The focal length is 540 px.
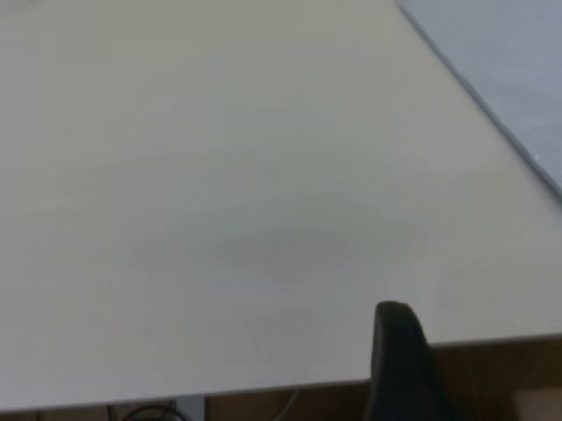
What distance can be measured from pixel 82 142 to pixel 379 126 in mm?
299

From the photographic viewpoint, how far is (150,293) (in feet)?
1.538

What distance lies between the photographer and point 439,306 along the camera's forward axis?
18.35 inches

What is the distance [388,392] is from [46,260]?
45.8 cm

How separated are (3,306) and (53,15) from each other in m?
0.343

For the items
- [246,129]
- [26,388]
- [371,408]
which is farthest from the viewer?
[246,129]

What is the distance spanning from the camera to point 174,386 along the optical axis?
1.419 ft

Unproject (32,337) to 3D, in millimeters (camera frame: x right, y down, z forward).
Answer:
(-212, 100, 452)

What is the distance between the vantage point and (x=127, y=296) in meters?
0.468

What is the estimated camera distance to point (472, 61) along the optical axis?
580 millimetres

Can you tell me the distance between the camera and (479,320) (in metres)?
0.462

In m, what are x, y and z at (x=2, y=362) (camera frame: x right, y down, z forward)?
(-0.232, 0.119, 0.442)

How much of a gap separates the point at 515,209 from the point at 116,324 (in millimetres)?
374

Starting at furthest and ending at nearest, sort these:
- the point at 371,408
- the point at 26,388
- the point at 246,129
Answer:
the point at 246,129, the point at 26,388, the point at 371,408

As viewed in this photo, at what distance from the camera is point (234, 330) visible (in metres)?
0.454

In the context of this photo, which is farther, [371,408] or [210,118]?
[210,118]

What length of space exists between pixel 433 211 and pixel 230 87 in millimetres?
247

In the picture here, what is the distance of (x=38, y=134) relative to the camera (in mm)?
546

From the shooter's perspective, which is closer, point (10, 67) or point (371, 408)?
point (371, 408)

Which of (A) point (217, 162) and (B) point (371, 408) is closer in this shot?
(B) point (371, 408)

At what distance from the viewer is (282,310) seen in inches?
18.19

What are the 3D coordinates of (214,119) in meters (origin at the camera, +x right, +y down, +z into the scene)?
(-0.074, -0.100, 0.553)

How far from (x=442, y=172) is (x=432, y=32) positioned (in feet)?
0.584
